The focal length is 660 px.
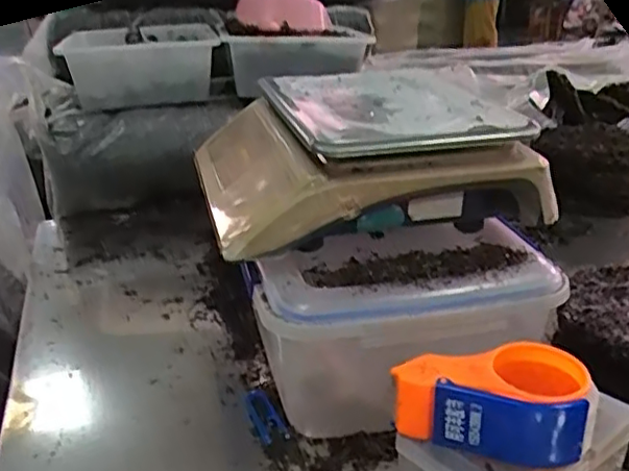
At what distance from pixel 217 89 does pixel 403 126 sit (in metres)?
0.76

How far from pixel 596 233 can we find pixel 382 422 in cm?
60.4

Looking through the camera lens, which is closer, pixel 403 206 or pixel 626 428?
pixel 626 428

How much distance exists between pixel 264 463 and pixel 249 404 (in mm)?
92

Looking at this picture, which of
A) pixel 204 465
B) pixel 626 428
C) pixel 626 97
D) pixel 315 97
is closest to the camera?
pixel 626 428

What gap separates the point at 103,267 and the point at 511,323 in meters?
0.65

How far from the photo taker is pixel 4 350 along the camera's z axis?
94.5 centimetres

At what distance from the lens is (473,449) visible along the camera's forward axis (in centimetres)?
52.2

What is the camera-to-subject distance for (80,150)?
1.10m

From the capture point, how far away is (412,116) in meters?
0.69

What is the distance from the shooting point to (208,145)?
88.8 centimetres

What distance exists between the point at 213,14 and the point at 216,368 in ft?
4.02

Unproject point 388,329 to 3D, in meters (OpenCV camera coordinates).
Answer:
(0.067, 0.086, 0.596)

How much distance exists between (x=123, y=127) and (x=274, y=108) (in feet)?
1.14

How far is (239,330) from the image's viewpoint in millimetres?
827

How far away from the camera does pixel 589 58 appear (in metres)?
2.08

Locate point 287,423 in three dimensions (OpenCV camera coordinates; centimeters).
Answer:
(-2.8, 19.3, 67.3)

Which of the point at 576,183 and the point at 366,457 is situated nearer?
the point at 366,457

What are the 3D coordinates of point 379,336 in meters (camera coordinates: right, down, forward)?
(0.059, 0.091, 0.597)

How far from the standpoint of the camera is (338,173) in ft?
2.05

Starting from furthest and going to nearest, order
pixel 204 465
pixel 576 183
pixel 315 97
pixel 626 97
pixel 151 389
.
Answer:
pixel 626 97, pixel 576 183, pixel 315 97, pixel 151 389, pixel 204 465

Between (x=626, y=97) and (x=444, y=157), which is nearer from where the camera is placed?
(x=444, y=157)

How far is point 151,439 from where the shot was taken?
665 mm
